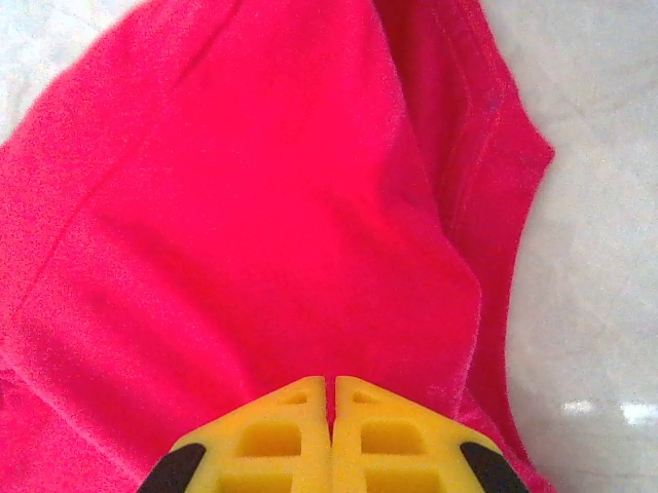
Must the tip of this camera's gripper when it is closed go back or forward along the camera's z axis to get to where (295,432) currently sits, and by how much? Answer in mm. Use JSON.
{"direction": "back", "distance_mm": 22}

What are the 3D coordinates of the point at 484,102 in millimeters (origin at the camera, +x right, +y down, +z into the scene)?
(48, -44, 120)

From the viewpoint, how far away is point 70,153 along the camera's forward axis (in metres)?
0.16

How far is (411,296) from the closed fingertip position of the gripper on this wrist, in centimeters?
5.4

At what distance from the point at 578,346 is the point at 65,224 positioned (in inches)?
7.74

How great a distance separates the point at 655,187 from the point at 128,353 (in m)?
0.19

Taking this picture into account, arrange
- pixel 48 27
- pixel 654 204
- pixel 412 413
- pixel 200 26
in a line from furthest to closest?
pixel 48 27
pixel 200 26
pixel 654 204
pixel 412 413

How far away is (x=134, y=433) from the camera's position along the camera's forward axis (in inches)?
6.65

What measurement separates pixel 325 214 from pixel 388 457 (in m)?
0.09

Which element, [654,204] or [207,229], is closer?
[654,204]

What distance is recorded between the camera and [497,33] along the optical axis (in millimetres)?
117

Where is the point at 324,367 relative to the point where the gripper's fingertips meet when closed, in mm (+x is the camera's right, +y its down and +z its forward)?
(-1, 8, 53)

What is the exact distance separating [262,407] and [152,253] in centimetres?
10.4

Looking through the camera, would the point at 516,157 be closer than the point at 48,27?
Yes

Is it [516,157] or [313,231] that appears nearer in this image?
[516,157]

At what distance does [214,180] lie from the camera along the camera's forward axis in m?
0.15

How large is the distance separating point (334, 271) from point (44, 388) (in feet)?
0.46

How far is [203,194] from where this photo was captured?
5.96 inches

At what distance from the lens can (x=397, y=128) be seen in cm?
12.5

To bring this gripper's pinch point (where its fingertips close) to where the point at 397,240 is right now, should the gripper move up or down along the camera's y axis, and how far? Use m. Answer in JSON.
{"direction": "up", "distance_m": 0.037}

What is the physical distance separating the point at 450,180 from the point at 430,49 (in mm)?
40

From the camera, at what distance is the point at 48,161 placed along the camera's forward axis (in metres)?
0.17

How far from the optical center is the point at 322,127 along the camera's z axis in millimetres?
136

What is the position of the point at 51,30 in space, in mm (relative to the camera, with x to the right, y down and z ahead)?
(-121, -97, 178)

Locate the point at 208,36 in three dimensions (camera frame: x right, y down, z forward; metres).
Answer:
(-0.041, -0.074, 0.141)

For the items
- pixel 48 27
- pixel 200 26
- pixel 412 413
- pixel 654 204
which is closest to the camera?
pixel 412 413

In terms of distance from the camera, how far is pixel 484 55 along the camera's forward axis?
117 mm
